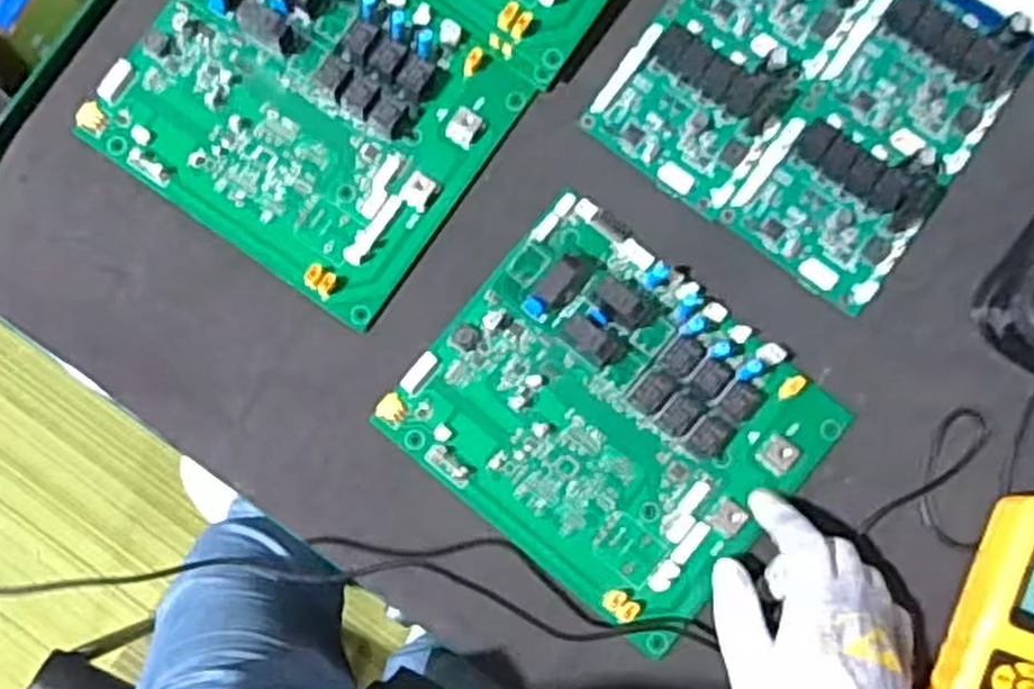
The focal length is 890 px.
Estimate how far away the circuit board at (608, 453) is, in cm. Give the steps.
Edges: (473, 297), (752, 542)
Actual size: about 20.0 cm
Size in pixels = sqrt((752 - 473)^2 + (542 - 297)^2) = 371 px
Depth = focal length * actual size / size in pixels = 890 * 20.0 / 371 = 48.0 cm
